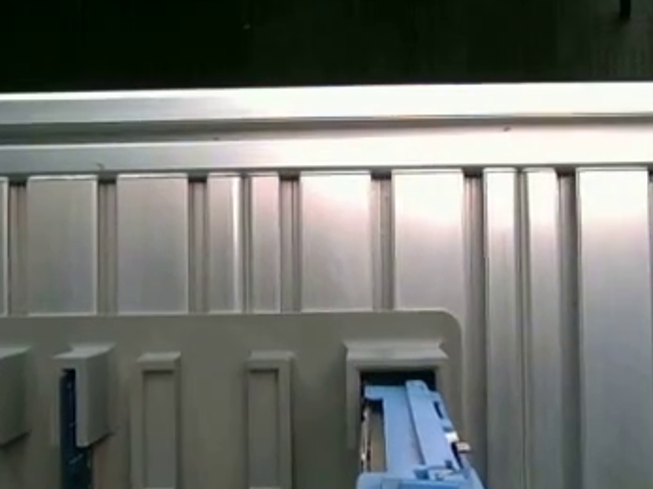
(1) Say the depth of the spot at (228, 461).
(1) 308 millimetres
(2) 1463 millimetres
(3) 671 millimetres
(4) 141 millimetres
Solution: (1)
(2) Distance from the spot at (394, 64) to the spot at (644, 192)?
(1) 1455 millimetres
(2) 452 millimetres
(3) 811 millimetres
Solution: (3)
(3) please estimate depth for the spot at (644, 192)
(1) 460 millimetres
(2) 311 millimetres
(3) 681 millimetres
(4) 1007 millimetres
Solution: (2)
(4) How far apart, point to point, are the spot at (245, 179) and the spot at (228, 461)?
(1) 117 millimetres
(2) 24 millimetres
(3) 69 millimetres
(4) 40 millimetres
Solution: (1)
